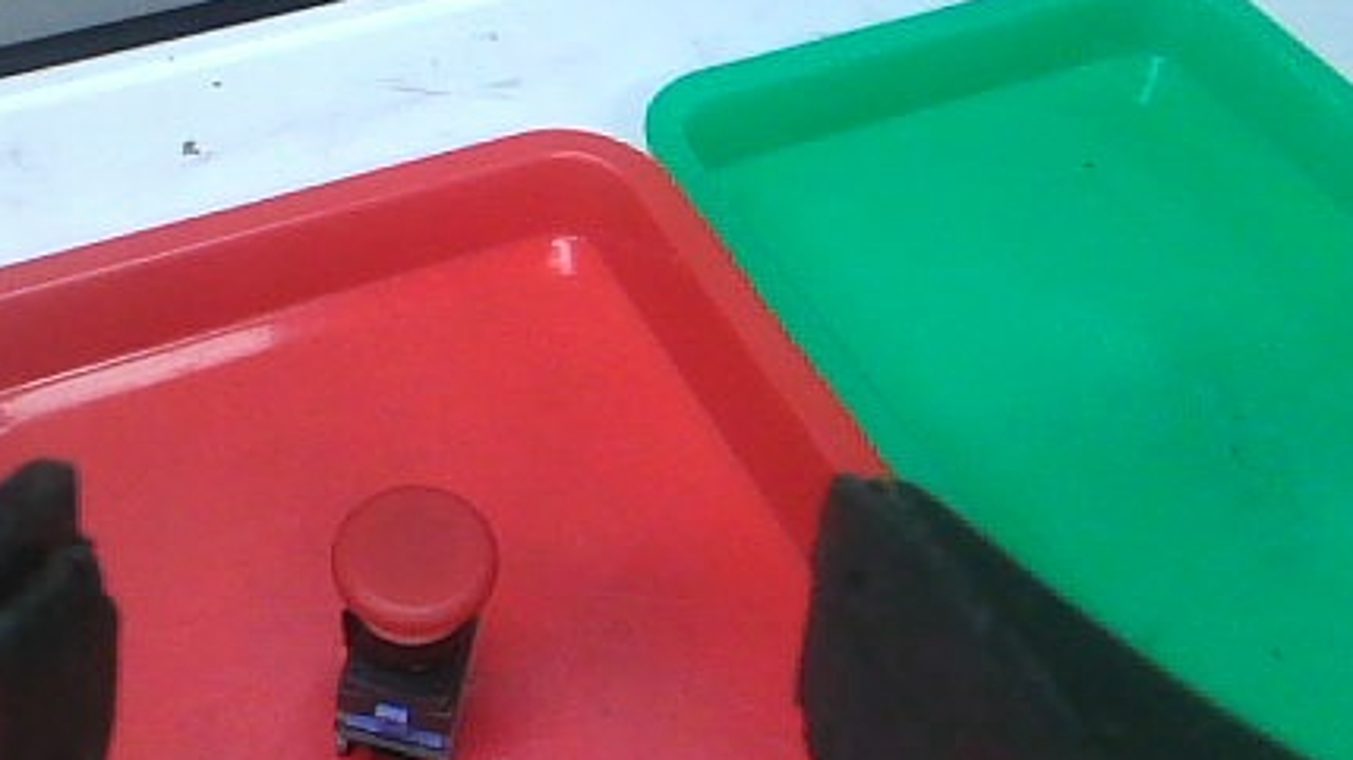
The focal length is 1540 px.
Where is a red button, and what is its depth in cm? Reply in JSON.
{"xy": [417, 553], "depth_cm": 34.7}
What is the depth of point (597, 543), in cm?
44.0
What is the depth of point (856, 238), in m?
0.538
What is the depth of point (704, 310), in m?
0.477
